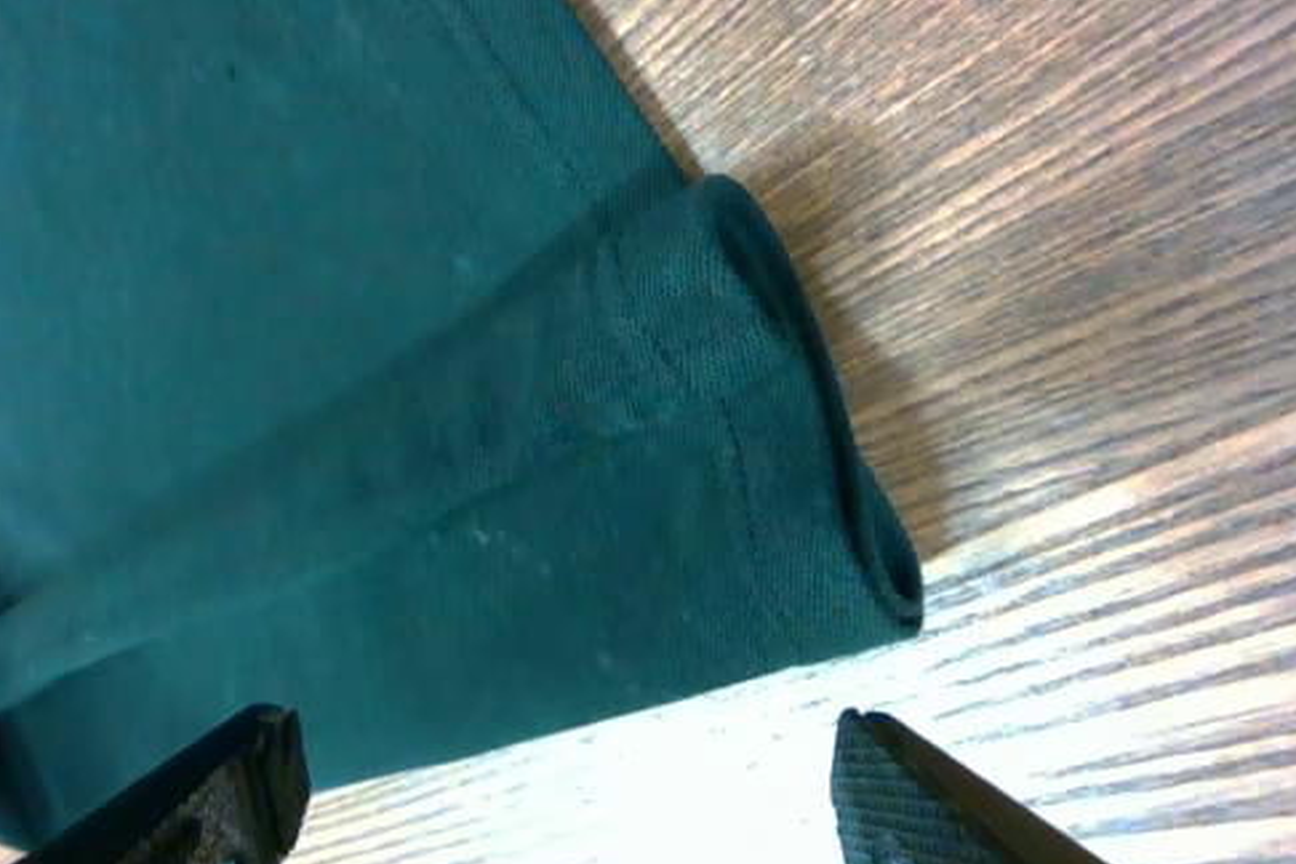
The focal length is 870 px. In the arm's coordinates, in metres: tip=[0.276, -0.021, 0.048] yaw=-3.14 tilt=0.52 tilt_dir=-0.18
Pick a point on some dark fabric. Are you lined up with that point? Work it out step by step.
Dark fabric: at (241, 276)
Going straight down, the gripper lands at: (734, 554)
Gap right in the image ≈ -0.119 m
Gap up in the image ≈ 0.033 m
Image right, in the arm's axes = (cos(yaw), sin(yaw)) = (cos(-3.14), sin(-3.14)) = (-1.000, -0.002)
Image up, in the arm's axes = (-sin(yaw), cos(yaw)) = (0.002, -1.000)
Move = gap right × image right + gap up × image up = -0.119 × (-1.000, -0.002) + 0.033 × (0.002, -1.000) = (0.119, -0.033) m
Target = tip + move = (0.276, -0.021) + (0.119, -0.033) = (0.395, -0.054) m
Length of the move = √(0.119² + (-0.033)²) = 0.123 m
Lined up (within 0.02 m)? 0.123 ≥ 0.02, so no
